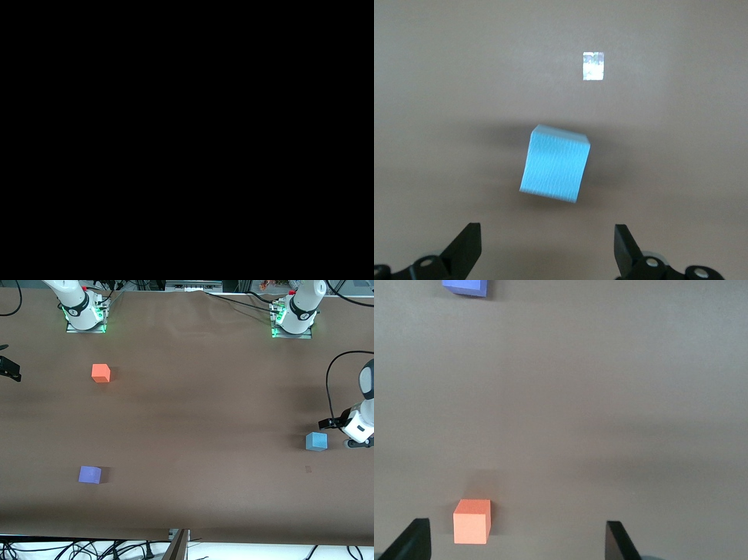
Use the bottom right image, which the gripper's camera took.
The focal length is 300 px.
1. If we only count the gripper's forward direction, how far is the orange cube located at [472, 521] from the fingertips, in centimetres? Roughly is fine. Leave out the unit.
37
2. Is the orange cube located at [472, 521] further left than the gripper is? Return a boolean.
true
